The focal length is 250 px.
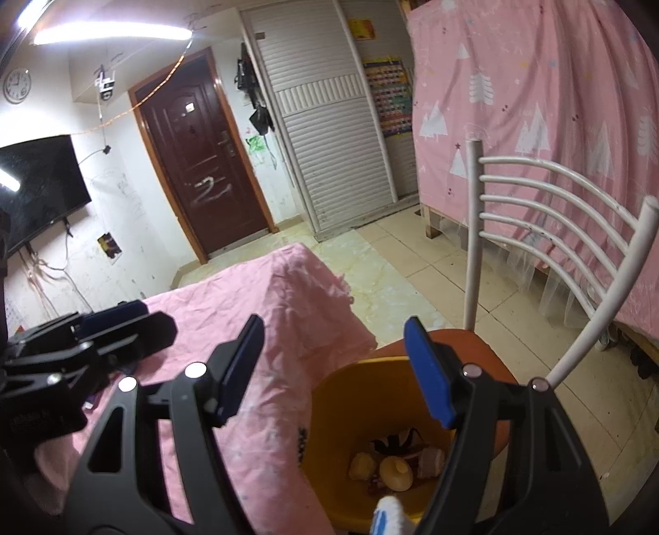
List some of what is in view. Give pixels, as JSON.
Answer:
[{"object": "white chair", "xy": [555, 214]}]

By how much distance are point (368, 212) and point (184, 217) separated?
5.797 ft

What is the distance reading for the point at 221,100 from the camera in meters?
1.801

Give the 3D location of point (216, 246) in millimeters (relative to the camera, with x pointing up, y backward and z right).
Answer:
(136, -2456, -1221)

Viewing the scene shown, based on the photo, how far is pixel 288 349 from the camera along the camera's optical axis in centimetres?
23.7

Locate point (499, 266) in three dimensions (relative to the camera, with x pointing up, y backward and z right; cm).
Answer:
(-3.5, -110.8, 85.2)

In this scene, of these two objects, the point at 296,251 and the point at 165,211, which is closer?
the point at 296,251

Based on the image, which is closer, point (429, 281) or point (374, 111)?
point (429, 281)

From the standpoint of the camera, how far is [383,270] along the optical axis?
153.6 centimetres

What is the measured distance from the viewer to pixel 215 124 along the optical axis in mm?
1939

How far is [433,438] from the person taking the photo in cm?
34.0

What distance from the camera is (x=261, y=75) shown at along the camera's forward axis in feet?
4.467

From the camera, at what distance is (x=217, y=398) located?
63mm

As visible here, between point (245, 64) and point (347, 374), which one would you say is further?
point (245, 64)

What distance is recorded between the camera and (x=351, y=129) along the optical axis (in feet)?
5.675

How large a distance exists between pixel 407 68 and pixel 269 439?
7.847ft

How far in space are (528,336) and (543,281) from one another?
0.391 metres

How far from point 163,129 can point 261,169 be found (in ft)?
3.630
